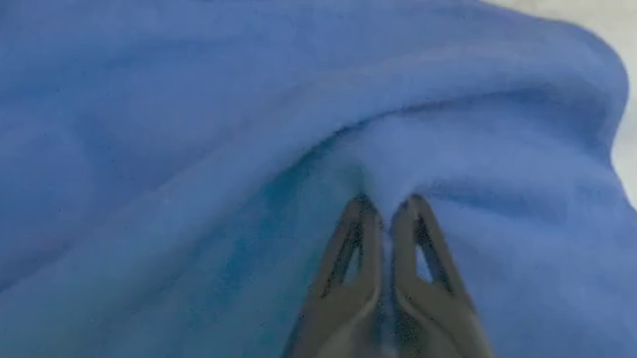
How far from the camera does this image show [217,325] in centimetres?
13.2

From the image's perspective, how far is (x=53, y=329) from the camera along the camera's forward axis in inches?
4.85

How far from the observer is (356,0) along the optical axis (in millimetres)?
167

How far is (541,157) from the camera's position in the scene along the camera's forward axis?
0.456 ft

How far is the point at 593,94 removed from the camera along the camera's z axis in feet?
0.459

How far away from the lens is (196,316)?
132mm

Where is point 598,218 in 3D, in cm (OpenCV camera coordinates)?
(7.3, 1.0, 14.3)

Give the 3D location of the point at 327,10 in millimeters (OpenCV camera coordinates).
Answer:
(3, -49, 164)

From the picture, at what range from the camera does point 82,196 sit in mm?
139

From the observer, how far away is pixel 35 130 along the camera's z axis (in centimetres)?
14.3

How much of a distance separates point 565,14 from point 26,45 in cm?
15.9

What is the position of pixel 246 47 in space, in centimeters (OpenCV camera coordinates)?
(-1.9, -3.6, 15.5)

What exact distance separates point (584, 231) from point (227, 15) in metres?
0.112

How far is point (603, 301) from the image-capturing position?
5.00 inches
